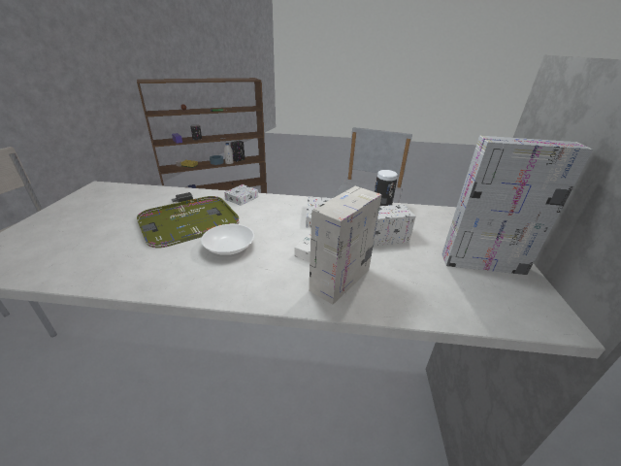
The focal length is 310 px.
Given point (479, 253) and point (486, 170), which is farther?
point (479, 253)

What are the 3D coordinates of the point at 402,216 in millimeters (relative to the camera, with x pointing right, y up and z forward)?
(239, 42, 796)

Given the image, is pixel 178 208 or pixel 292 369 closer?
pixel 178 208

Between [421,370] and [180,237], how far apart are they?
1.32 m

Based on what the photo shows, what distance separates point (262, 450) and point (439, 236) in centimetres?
106.2

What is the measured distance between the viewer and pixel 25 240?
0.80 metres

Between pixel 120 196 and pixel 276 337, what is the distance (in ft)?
3.40

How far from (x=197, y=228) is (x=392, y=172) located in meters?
0.60

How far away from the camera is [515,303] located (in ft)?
2.16

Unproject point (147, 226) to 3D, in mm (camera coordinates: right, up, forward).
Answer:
(-465, 18, 869)

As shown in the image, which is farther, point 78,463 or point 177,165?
point 177,165

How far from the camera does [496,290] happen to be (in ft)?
2.27

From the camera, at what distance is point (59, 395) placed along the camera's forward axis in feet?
4.45

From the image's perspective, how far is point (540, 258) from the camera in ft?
2.48

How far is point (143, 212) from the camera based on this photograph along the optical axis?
0.92 m

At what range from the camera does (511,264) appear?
73.2 centimetres

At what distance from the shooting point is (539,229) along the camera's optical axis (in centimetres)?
67.6

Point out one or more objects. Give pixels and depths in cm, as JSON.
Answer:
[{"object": "bowl", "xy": [227, 239], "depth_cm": 82.6}, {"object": "box", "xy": [394, 225], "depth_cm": 80.5}, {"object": "jar", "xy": [386, 186], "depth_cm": 90.9}]
